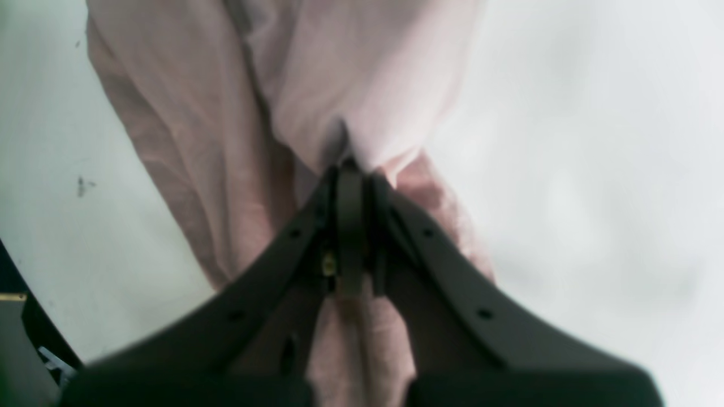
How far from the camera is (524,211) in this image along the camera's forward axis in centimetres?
12.9

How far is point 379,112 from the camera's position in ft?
0.405

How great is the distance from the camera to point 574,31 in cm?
12.7

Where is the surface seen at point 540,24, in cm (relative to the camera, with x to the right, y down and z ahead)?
(7.6, -7.6, 13.1)

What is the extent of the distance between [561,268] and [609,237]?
0.068 feet

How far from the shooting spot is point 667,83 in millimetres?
116

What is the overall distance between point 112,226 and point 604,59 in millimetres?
278

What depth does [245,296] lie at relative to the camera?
0.062 meters

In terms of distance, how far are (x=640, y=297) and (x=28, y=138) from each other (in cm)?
38.3

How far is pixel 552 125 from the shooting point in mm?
127

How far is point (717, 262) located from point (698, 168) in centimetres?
3.4

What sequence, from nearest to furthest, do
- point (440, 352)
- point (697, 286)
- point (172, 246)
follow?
point (440, 352) → point (697, 286) → point (172, 246)

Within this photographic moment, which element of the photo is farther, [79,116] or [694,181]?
[79,116]

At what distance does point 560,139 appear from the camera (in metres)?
0.126

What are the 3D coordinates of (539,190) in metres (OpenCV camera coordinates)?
(0.072, -0.005, 0.127)

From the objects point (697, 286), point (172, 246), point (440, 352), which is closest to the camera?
point (440, 352)

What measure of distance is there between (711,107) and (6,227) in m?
0.418

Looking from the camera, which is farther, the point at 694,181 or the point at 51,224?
the point at 51,224

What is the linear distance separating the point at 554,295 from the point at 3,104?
403 mm

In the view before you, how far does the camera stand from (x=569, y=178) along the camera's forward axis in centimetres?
12.4

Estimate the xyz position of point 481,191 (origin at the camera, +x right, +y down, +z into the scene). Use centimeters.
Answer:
(5.1, -0.5, 13.4)

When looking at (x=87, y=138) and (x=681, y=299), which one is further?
(x=87, y=138)

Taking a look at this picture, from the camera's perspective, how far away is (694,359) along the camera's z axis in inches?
4.25
